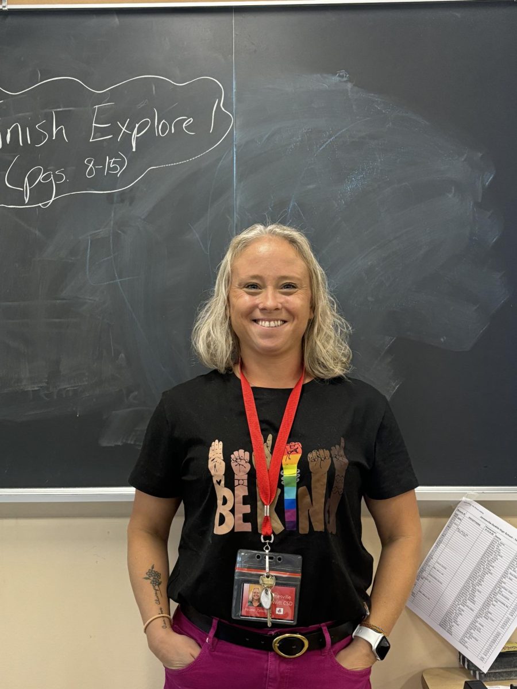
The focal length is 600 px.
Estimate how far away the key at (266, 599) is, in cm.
130.8
